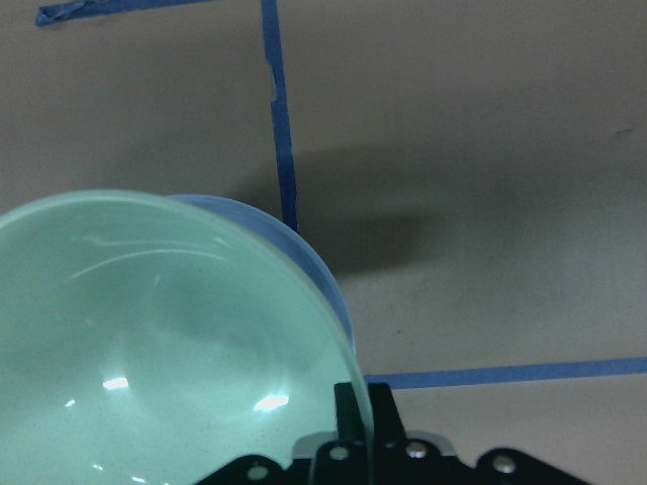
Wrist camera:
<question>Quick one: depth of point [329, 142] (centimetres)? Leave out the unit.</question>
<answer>27.5</answer>
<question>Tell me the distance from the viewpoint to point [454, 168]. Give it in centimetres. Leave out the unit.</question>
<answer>27.3</answer>
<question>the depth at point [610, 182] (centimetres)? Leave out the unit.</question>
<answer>26.9</answer>
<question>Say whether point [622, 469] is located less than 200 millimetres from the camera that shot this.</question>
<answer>Nope</answer>
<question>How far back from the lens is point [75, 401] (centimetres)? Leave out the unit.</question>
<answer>17.2</answer>
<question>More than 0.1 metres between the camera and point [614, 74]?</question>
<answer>Yep</answer>
